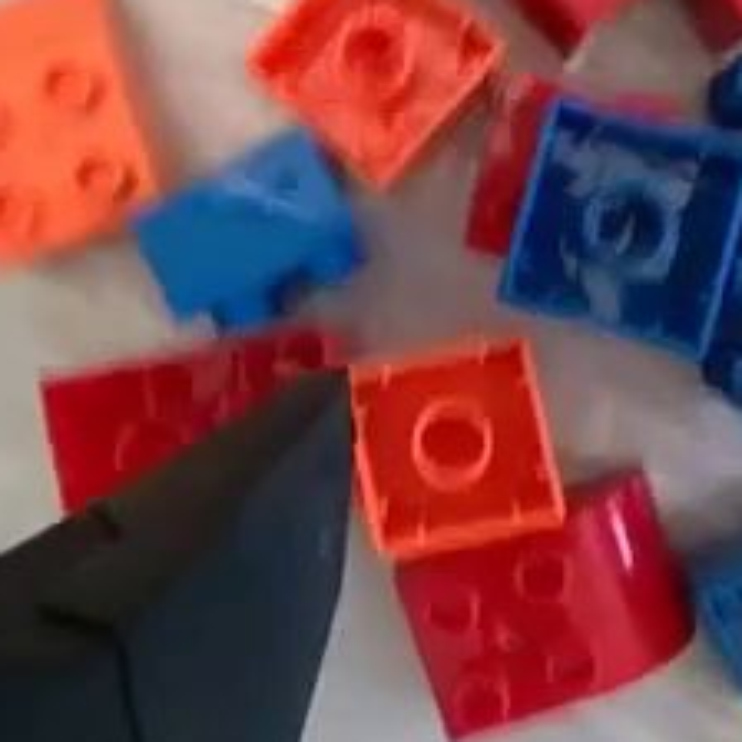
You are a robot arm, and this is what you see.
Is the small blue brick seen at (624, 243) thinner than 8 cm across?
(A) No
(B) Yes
B
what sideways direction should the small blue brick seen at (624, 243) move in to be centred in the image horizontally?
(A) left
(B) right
A
